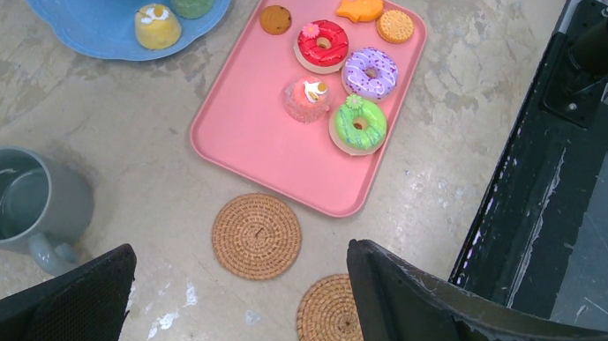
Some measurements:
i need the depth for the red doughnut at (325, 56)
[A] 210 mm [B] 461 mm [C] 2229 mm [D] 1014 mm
B
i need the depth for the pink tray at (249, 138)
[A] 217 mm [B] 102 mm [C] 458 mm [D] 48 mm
C
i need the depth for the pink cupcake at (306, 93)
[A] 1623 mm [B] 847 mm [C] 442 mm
C
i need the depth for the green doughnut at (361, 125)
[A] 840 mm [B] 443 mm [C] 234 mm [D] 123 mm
B
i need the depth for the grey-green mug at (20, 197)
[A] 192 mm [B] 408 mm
B
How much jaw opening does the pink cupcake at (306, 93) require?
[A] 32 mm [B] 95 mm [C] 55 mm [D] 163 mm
C
